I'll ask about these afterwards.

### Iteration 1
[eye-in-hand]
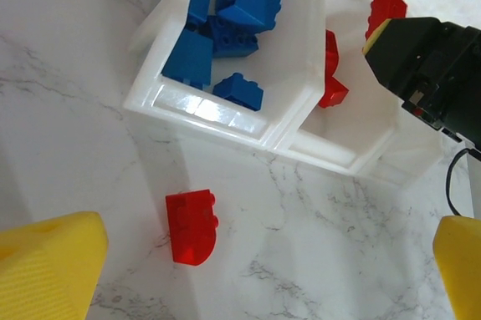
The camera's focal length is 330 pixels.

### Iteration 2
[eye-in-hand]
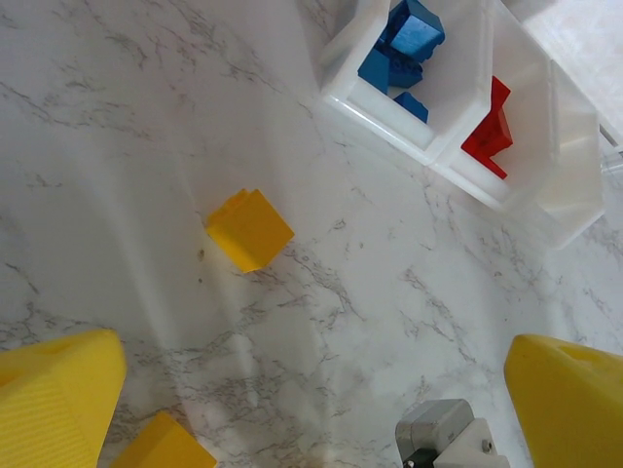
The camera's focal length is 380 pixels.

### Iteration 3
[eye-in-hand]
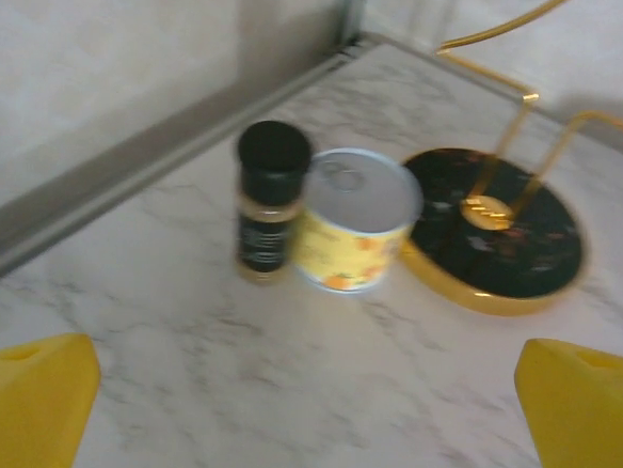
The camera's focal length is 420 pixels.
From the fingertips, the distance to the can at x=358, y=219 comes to six inches.
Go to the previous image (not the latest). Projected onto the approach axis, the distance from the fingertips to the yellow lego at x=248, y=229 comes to five inches.
